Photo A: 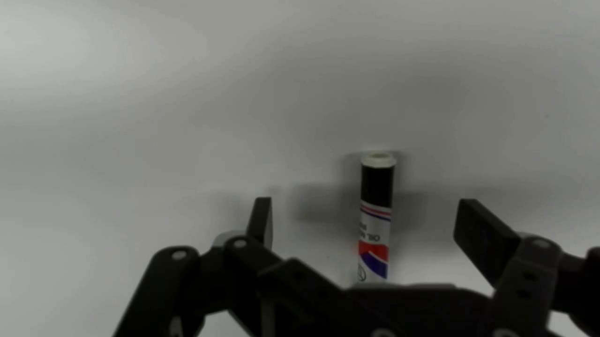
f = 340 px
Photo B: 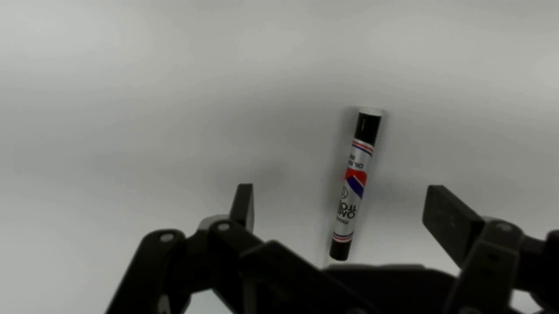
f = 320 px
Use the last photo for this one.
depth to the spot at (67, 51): 23.1 cm.
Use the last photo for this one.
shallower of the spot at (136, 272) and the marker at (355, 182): The spot at (136, 272).
